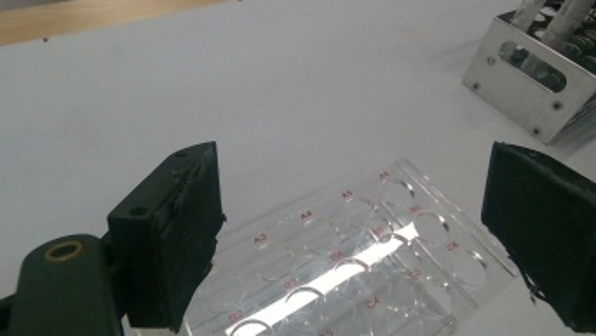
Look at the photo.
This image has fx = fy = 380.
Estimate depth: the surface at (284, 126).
31.2 cm
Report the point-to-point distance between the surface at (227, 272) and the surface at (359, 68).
27.8 cm
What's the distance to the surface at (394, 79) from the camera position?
37.0 cm
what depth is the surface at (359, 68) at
37.6 cm
